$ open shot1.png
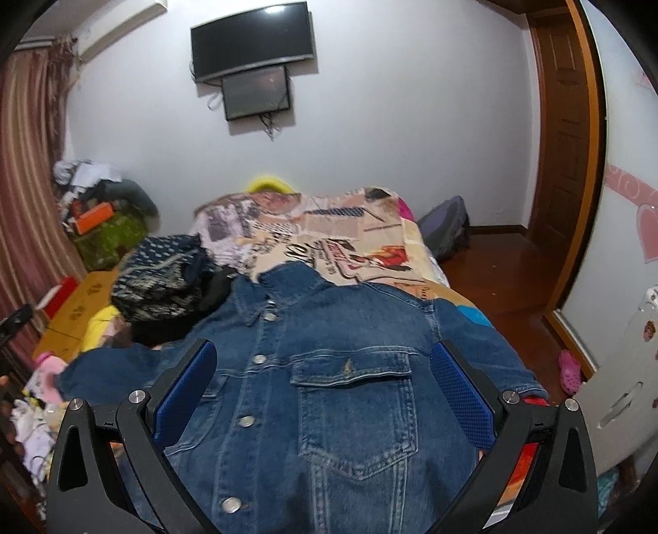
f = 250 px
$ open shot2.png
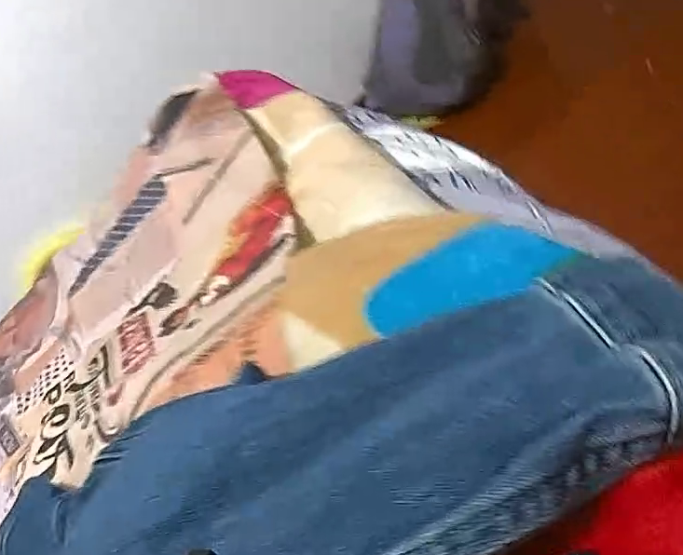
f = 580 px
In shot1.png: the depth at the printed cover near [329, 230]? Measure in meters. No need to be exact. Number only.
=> 0.77
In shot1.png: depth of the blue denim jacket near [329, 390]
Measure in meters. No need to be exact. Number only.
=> 0.24
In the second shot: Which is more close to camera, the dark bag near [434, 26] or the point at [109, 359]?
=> point at [109, 359]
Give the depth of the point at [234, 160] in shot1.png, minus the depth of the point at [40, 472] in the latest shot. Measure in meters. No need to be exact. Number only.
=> 0.98
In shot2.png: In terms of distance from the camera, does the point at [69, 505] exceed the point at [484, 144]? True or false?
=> false
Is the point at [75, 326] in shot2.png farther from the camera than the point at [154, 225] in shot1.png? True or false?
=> false
